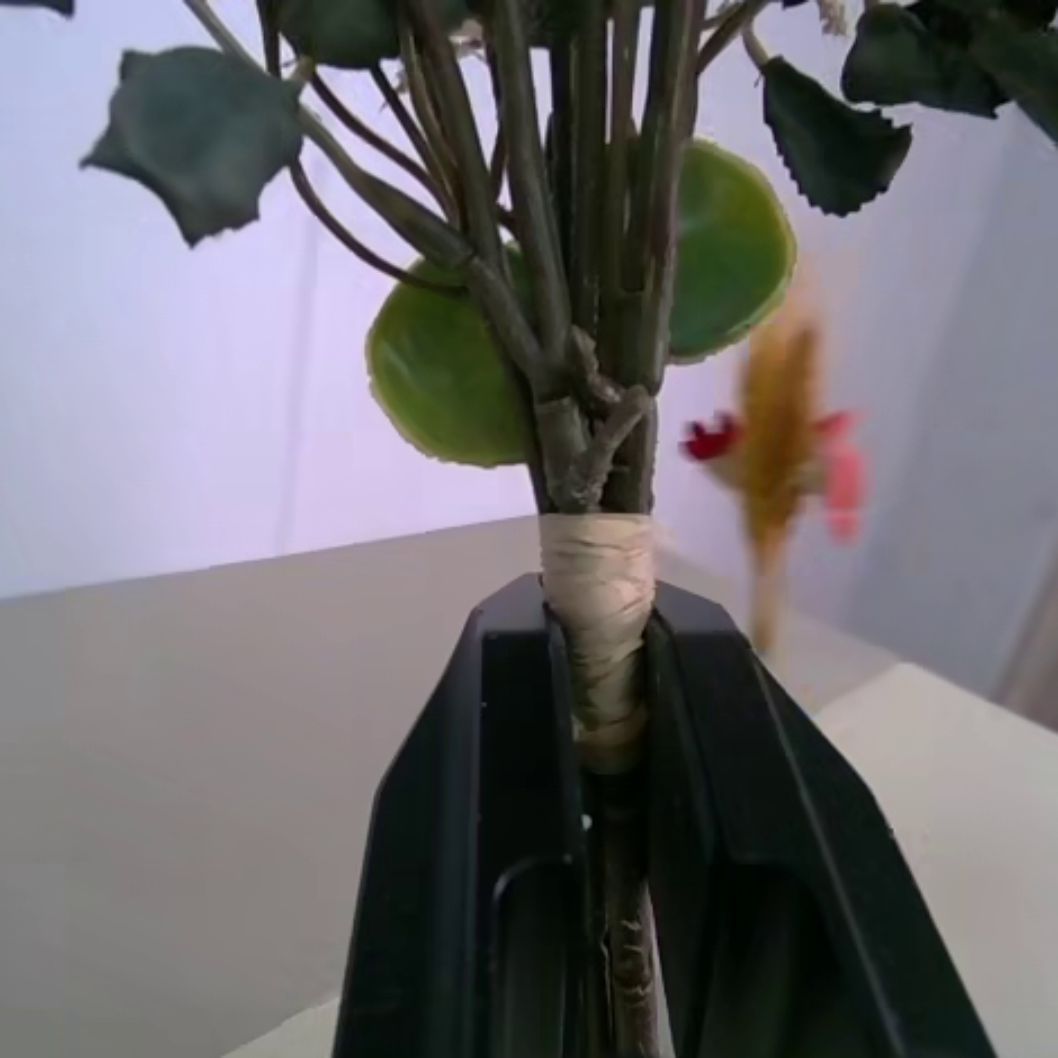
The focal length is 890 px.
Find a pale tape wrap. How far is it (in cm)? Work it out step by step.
Position in the image: (599, 568)
Edges: (597, 516), (597, 770)
Span in the image = 770 - 516 = 254 px
Real span ≈ 2.3 cm
Depth = focal length × real span / span in the image = 890 × 2.3 / 254 = 8.1 cm
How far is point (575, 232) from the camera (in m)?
0.079
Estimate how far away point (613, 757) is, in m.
0.081
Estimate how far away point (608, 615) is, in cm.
8.0
